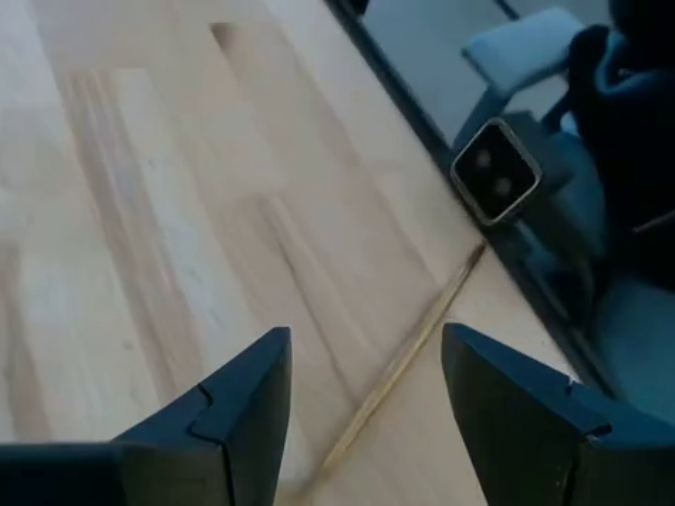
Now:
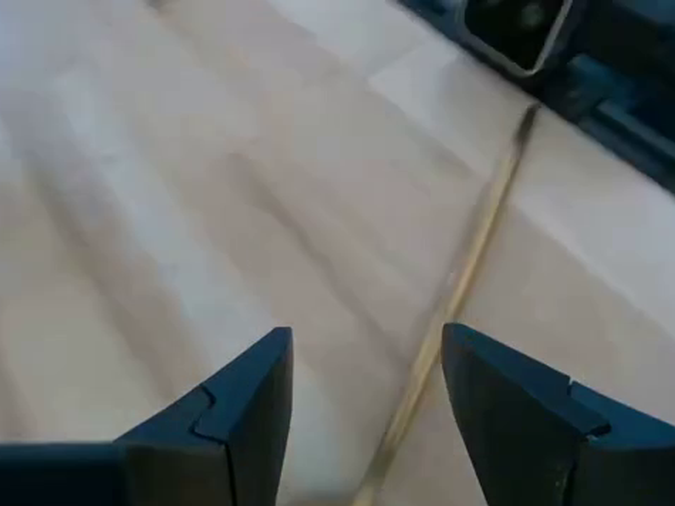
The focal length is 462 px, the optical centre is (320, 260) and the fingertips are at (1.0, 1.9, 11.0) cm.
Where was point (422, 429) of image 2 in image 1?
[358, 457]
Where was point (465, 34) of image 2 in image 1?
[453, 174]
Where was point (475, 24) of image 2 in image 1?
[462, 173]
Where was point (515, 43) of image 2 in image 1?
[485, 197]
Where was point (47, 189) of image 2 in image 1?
[92, 161]
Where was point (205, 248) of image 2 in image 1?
[220, 264]
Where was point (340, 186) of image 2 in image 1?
[335, 252]
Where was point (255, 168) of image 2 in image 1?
[273, 212]
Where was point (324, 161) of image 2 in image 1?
[328, 228]
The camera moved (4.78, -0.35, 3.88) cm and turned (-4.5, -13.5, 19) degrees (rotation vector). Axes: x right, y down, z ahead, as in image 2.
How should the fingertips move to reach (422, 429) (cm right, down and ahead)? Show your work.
Same point in image 1: (358, 457)
Lens distortion: small
Without the rotation = (358, 457) rotated by (4.5, 13.5, -19) degrees = (527, 385)
Disparity in x = 527 - 422 = 105 px
Pixels from centre = 527 - 320 = 207 px
Depth = (focal length * move right - pixels from centre * move ahead) / disparity = (462 * 4.78 - 207 * 3.88) / 105 = (2208.36 - 803.16) / 105 = 1405.2 / 105 = 13.4 cm
Right of the camera = (x - centre x) * depth / focal length = (422 - 320) * 13.4 / 462 = 3.0 cm
Down from the camera = (y - centre y) * depth / focal length = (429 - 260) * 13.4 / 462 = 4.9 cm
From the fingertips = (right, down, depth) - fingertips = (3.0, 4.9, 13.4) - (1.0, 1.9, 11.0) = (2.0, 3.0, 2.4) cm
Between the fingers? no
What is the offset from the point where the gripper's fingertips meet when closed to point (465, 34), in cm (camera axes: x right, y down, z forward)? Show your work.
Same point in image 1: (453, 174)
Lens distortion: small
Without the rotation = (453, 174) rotated by (4.5, 13.5, -19) degrees = (537, 63)
Disparity in x = 537 - 465 = 72 px
Pixels from centre = 537 - 320 = 217 px
Depth = (focal length * move right - pixels from centre * move ahead) / disparity = (462 * 4.78 - 217 * 3.88) / 72 = (2208.36 - 841.96) / 72 = 1366.4 / 72 = 19.0 cm
Right of the camera = (x - centre x) * depth / focal length = (465 - 320) * 19.0 / 462 = 6.0 cm
Down from the camera = (y - centre y) * depth / focal length = (34 - 260) * 19.0 / 462 = -9.3 cm
From the fingertips = (right, down, depth) - fingertips = (6.0, -9.3, 19.0) - (1.0, 1.9, 11.0) = (5.0, -11.2, 8.0) cm
Between the fingers? no
